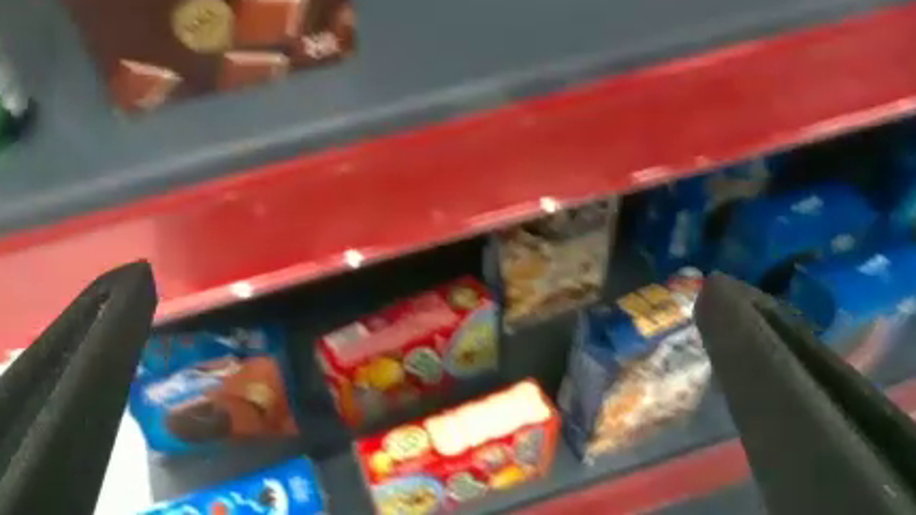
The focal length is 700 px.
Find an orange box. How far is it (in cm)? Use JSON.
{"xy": [477, 449], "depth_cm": 52.5}
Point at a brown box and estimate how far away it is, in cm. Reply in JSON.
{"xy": [210, 13], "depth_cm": 22.7}
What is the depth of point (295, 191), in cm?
23.3
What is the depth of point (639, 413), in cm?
55.2
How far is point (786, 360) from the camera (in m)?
0.10
